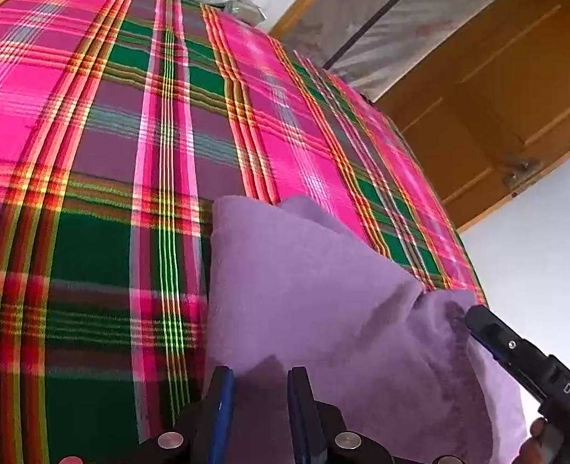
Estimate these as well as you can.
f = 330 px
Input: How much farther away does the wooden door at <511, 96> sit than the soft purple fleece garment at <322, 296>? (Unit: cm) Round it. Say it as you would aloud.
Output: ninety-six centimetres
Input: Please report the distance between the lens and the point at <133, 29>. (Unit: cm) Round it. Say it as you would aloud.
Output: twenty-eight centimetres
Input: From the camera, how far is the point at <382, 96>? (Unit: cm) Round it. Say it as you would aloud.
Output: one hundred eighty-five centimetres
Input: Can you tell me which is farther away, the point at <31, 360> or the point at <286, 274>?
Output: the point at <286, 274>
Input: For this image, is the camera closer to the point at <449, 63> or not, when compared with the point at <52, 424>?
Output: nope
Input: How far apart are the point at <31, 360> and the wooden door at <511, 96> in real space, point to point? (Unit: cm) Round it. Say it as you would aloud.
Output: one hundred sixty-two centimetres
